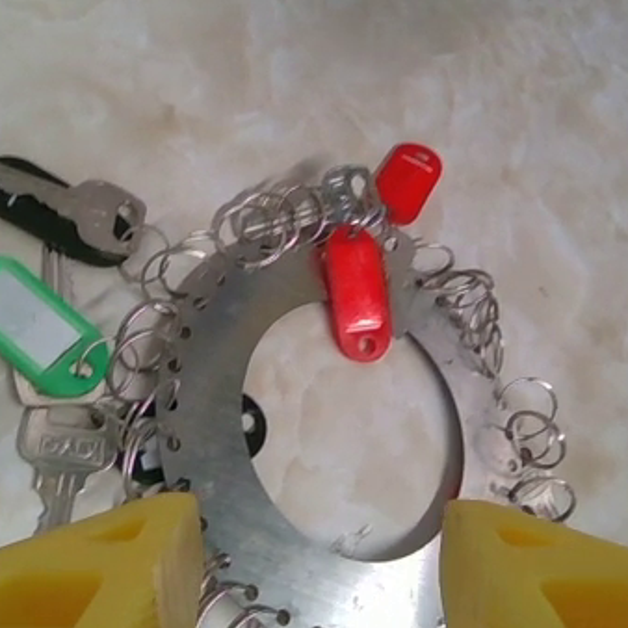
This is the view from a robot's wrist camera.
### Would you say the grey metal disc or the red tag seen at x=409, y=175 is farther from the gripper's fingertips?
the red tag

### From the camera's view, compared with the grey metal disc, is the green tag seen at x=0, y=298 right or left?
left

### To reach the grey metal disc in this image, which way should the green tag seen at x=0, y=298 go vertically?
down

